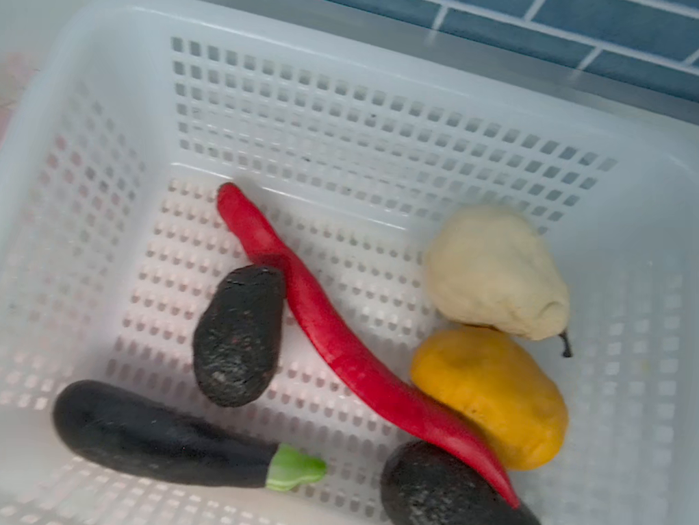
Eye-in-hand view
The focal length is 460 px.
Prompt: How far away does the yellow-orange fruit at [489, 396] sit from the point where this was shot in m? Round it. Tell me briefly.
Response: Around 0.25 metres.

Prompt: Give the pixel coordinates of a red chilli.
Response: [337, 340]

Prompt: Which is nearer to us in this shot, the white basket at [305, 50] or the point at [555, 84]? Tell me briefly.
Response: The closer one is the white basket at [305, 50].

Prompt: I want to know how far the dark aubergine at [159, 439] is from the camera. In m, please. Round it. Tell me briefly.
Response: Estimated at 0.23 metres.

